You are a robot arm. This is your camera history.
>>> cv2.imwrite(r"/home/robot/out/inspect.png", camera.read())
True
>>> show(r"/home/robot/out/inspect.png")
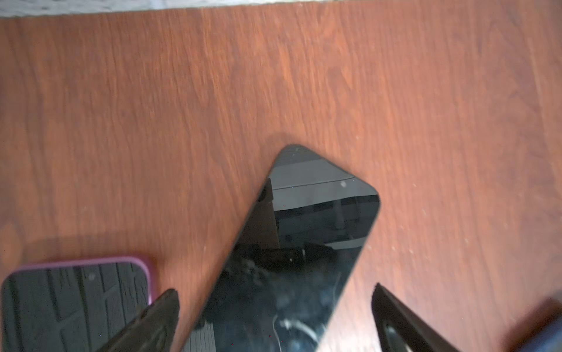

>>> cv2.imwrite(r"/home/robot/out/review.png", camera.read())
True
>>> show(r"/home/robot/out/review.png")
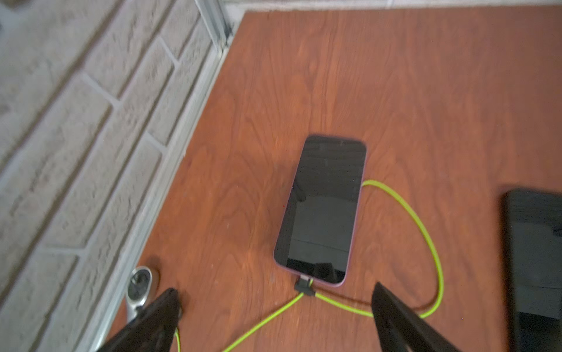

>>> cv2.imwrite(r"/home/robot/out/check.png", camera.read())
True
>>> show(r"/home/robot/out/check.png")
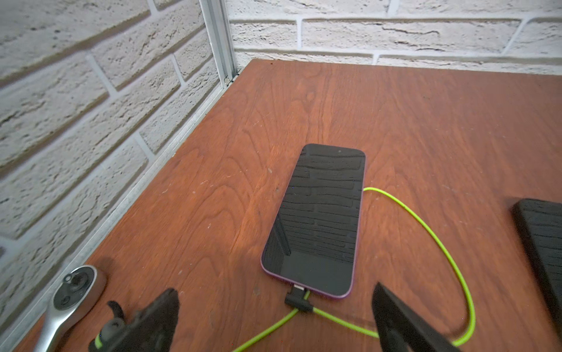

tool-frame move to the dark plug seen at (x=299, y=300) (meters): right: 0.02, then down: 0.05, then forward: 0.03
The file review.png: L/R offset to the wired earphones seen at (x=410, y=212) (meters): right: 0.13
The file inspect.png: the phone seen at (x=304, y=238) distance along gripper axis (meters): 0.04
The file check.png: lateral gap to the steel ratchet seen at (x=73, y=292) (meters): left: 0.15
